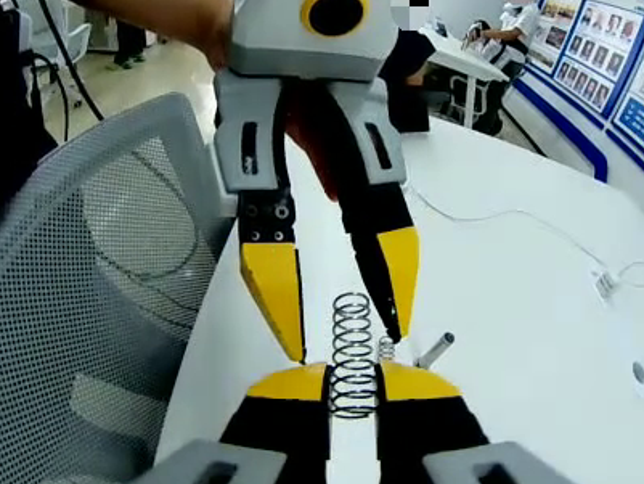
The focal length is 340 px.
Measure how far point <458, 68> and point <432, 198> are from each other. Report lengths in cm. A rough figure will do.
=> Point <458, 68> and point <432, 198> are 181 cm apart.
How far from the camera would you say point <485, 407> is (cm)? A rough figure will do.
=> Point <485, 407> appears at a camera distance of 28 cm.
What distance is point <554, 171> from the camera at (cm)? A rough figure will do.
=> The estimated depth of point <554, 171> from the camera is 76 cm.
